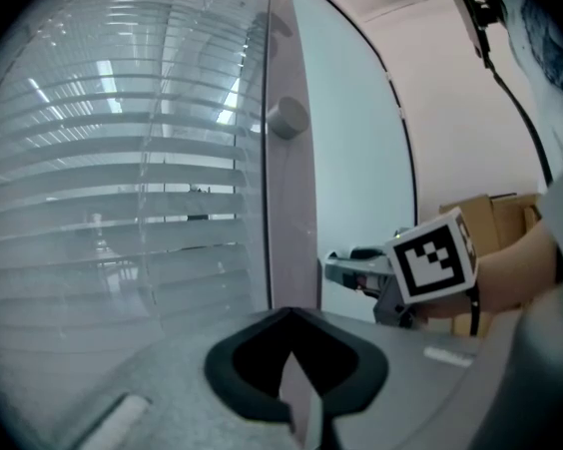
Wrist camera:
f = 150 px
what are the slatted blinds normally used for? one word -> Shading
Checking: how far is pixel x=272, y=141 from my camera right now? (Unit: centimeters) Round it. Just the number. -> 11
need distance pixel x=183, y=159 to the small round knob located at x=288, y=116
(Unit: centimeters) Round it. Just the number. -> 8
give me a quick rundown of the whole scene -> Fisheye view with dark gripper fingers at the bottom, over a grey surface. On the left there's a glossy pane with white horizontal blinds, next to a pale vertical frame with a round knob and a light blue-green panel. On the right, an arm is by a device with a black and white marker cube, with cardboard behind it.
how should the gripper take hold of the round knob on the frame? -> Close the fingers around its sides, gently.
